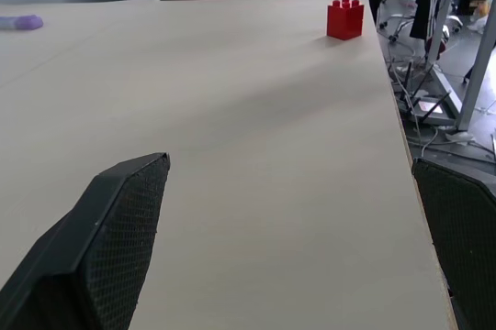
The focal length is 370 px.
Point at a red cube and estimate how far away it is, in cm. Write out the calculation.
Location: (344, 18)
Edges: (327, 18), (363, 18)
Size in the image = 363 - 327 = 36 px
Actual size ~ 4.3 cm
Distance from the camera = focal length * actual size / size in the image = 370 * 4.3 / 36 = 44.2 cm
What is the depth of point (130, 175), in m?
0.078
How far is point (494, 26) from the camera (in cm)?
134.1
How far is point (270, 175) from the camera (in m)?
0.229
